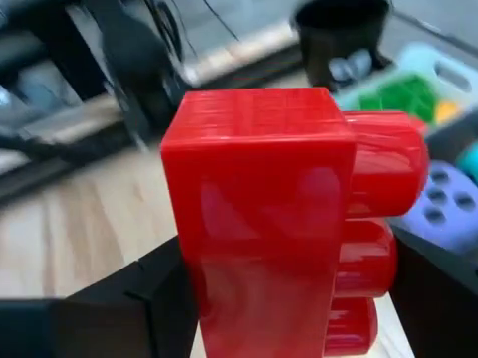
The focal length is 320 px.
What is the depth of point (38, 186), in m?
0.513
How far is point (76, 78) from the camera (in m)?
0.821
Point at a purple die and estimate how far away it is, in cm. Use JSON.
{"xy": [449, 219], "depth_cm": 28.6}
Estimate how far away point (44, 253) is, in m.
0.438
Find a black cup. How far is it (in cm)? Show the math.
Position in the image: (328, 35)
Edge pixels: (301, 45), (377, 45)
Size in pixels = 377 - 301 = 76 px
Real size ~ 11.2 cm
Distance = focal length * real size / size in pixels = 320 * 11.2 / 76 = 47.2 cm
